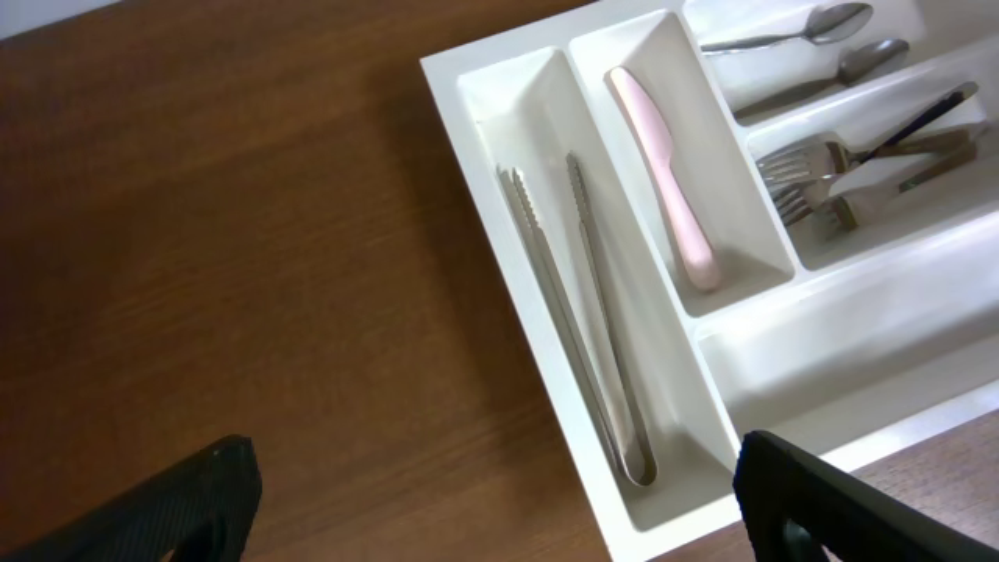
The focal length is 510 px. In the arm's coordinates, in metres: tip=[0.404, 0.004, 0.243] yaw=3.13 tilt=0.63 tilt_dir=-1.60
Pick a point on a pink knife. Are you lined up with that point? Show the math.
Pink knife: pixel (647, 124)
Spot straight below the gripper: (494, 395)
Error right in the image ≈ 0.111 m
Error up in the image ≈ 0.195 m
Image right, in the arm's axes = (cos(yaw), sin(yaw)) = (cos(3.13), sin(3.13)) = (-1.000, 0.012)
Image up, in the arm's axes = (-sin(yaw), cos(yaw)) = (-0.012, -1.000)
Move = error right × image right + error up × image up = 0.111 × (-1.000, 0.012) + 0.195 × (-0.012, -1.000) = (-0.113, -0.194) m
New position = tip + move = (0.404, 0.004) + (-0.113, -0.194) = (0.291, -0.190) m
Length of the move = √((-0.113)² + (-0.194)²) = 0.225 m
Lined up (within 0.02 m)? 0.225 ≥ 0.02, so no
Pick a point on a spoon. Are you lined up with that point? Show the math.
Spoon: pixel (840, 25)
Spot straight below the gripper: (494, 395)
Error right in the image ≈ 0.262 m
Error up in the image ≈ 0.276 m
Image right, in the arm's axes = (cos(yaw), sin(yaw)) = (cos(3.13), sin(3.13)) = (-1.000, 0.012)
Image up, in the arm's axes = (-sin(yaw), cos(yaw)) = (-0.012, -1.000)
Move = error right × image right + error up × image up = 0.262 × (-1.000, 0.012) + 0.276 × (-0.012, -1.000) = (-0.265, -0.273) m
New position = tip + move = (0.404, 0.004) + (-0.265, -0.273) = (0.139, -0.269) m
Length of the move = √((-0.265)² + (-0.273)²) = 0.380 m
Lined up (within 0.02 m)? 0.380 ≥ 0.02, so no
